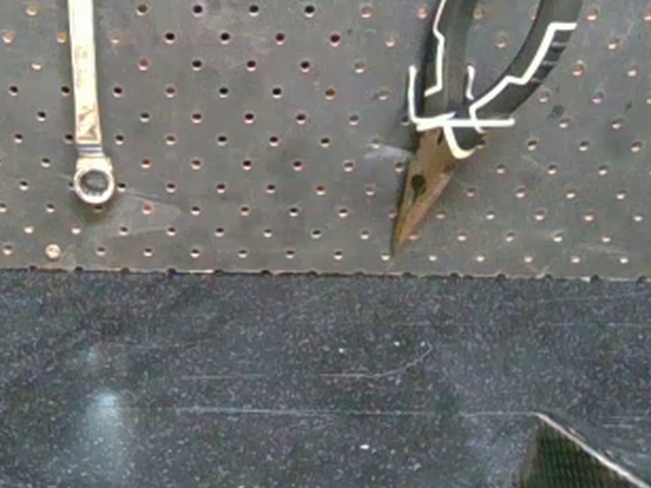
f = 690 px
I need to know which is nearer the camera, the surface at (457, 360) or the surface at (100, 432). surface at (100, 432)
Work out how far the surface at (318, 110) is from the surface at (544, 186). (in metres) 0.127
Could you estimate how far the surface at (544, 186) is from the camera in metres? 0.386
